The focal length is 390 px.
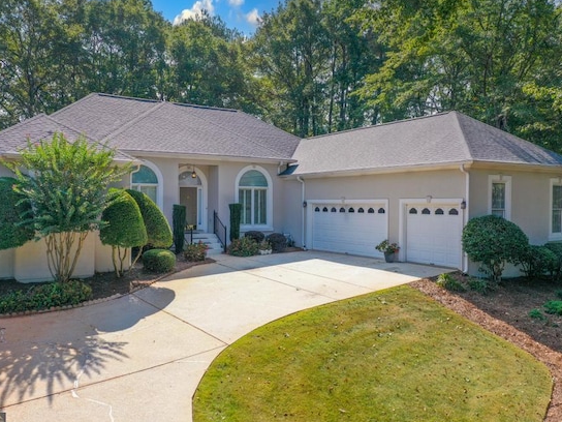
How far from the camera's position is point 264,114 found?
111ft

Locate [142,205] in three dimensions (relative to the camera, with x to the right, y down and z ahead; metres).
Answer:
(-3.83, -0.16, 10.63)

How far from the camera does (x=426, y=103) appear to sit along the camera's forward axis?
27.5m

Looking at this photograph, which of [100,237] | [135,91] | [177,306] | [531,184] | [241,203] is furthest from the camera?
[135,91]

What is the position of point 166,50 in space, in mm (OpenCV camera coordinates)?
(-9004, -12645, 30493)

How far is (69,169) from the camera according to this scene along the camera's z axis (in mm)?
8322

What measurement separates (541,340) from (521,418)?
10.4 ft

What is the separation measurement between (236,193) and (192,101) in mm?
16962

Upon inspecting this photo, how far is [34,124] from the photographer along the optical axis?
35.9 feet

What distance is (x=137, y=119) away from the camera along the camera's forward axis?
16.1 m

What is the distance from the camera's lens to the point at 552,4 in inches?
746

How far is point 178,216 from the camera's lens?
13779 millimetres

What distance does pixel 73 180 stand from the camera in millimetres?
8377

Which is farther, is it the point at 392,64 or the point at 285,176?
the point at 392,64

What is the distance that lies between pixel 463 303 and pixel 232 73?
27374 mm

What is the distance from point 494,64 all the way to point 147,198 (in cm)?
2051

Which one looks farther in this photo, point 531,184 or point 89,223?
point 531,184

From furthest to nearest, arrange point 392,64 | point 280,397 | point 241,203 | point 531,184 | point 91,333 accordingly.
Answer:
1. point 392,64
2. point 241,203
3. point 531,184
4. point 91,333
5. point 280,397

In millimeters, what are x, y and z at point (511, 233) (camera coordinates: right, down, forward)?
(6281, 607, 10772)

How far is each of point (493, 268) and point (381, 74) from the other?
1335 centimetres

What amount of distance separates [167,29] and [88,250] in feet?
88.8

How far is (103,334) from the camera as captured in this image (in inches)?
259

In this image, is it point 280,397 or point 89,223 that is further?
point 89,223
